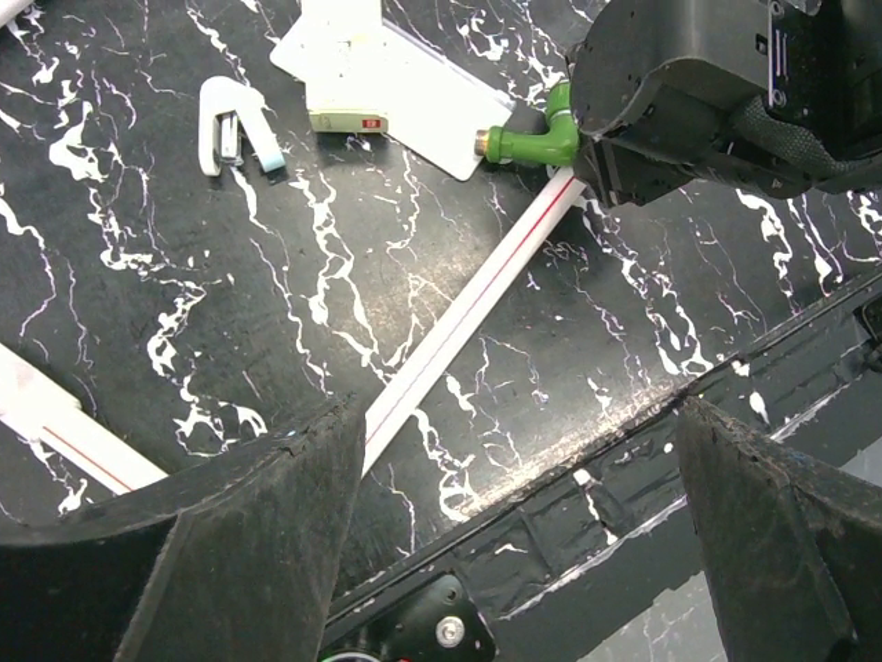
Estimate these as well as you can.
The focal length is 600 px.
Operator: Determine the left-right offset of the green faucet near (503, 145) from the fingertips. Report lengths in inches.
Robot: Left 0.6 inches.
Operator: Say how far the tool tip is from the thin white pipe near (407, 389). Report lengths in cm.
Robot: 27.5 centimetres.
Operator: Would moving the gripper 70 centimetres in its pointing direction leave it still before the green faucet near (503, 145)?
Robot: No.
